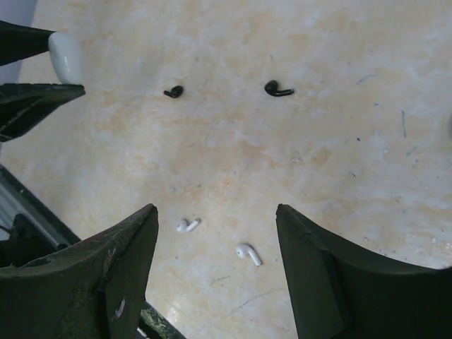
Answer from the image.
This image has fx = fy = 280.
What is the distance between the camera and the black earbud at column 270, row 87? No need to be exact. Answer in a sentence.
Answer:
The camera depth at the black earbud at column 270, row 87 is 30 cm.
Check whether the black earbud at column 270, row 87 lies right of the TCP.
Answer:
yes
